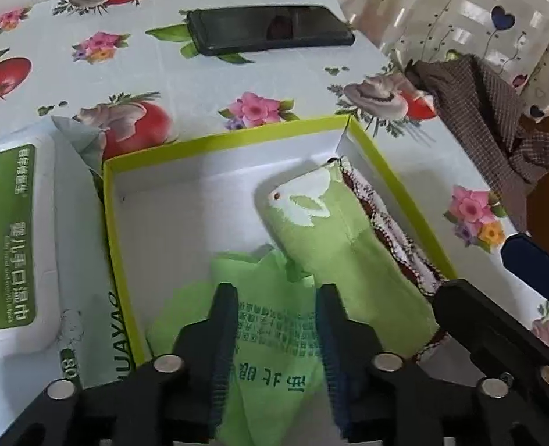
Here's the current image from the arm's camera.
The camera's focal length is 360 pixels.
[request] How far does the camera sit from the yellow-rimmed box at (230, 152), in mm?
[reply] 191 millimeters
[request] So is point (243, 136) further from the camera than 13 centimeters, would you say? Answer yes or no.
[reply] Yes
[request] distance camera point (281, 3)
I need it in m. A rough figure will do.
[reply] 0.33 meters
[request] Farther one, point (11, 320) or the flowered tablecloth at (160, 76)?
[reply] The flowered tablecloth at (160, 76)
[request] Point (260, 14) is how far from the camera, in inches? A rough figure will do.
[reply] 12 inches
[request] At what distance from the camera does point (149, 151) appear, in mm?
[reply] 171 millimeters
